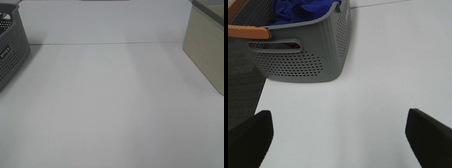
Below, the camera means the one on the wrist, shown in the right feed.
From the wrist camera, does the grey perforated basket near x=308, y=56 show up left or right of the gripper? Answer: Left.
What translation, sideways and vertical only, points the jaws at the orange handle near x=249, y=31? Answer: Left 169 millimeters, then up 34 millimeters.
Tell me the distance from the camera to the grey perforated basket near x=308, y=56. Answer: 391 millimeters.
